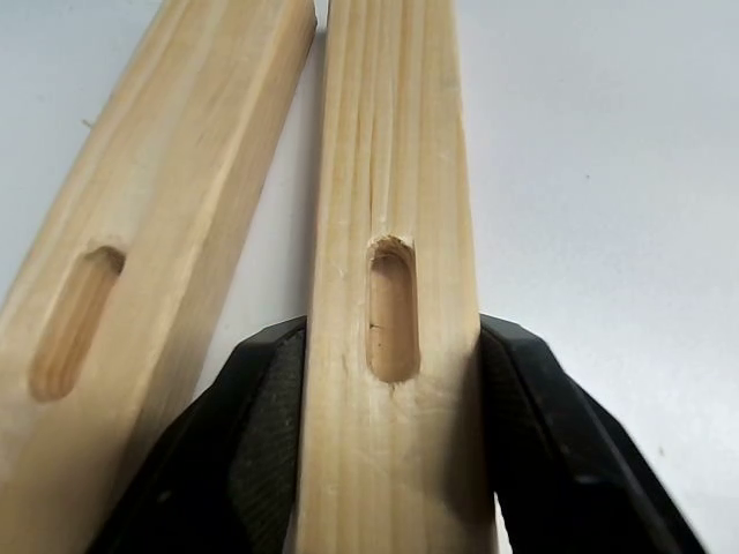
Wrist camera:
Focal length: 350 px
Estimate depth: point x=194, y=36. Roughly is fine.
Approximately 5 inches.
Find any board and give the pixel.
x=393, y=208
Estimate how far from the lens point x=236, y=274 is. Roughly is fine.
Approximately 5 inches.
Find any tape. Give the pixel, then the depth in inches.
Not in this picture.
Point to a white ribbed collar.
Can't see any white ribbed collar.
